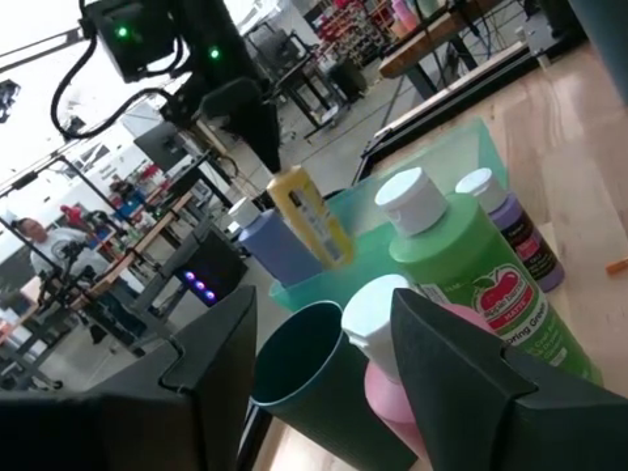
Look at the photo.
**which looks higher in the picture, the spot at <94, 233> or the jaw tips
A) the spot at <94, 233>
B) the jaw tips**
A

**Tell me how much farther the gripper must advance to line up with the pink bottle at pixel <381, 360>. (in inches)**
0.4 inches

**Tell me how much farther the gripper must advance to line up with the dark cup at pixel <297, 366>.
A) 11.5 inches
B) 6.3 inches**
B

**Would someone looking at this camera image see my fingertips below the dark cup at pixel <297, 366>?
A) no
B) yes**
A

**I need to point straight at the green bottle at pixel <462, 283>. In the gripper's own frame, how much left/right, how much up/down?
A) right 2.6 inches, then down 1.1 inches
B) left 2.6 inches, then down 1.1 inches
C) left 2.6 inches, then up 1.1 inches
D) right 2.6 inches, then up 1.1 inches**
A

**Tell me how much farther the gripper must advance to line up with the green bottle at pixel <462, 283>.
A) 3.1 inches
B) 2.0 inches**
A

